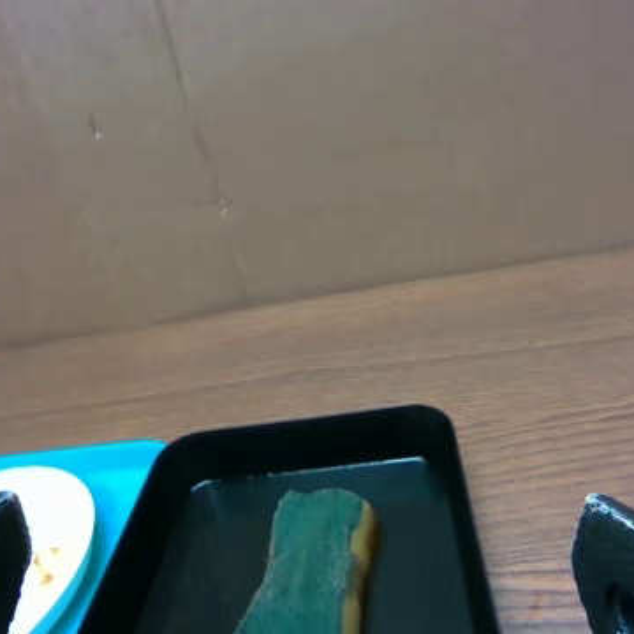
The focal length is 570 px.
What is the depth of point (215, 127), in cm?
56.4
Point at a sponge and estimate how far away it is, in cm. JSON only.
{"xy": [324, 522], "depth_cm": 30.0}
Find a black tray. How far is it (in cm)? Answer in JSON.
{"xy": [184, 575], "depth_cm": 32.0}
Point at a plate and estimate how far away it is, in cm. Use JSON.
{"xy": [53, 495], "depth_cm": 38.9}
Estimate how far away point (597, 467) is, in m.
0.331
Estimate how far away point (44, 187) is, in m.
0.610
